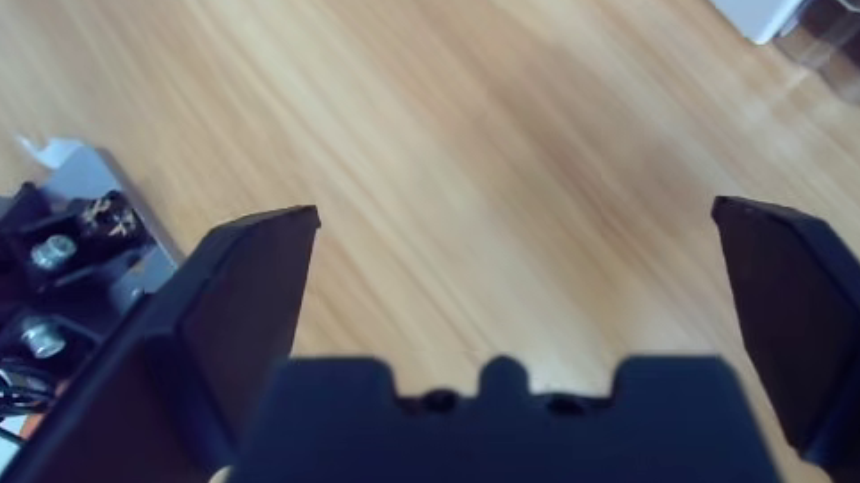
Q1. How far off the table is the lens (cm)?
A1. 24 centimeters

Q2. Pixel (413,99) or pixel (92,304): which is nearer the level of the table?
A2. Pixel (413,99)

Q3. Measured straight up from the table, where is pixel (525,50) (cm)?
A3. 0 centimeters

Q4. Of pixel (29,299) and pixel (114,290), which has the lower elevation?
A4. Pixel (114,290)

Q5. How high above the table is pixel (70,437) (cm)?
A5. 19 centimeters

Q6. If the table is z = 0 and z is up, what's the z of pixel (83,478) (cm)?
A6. 19 centimeters

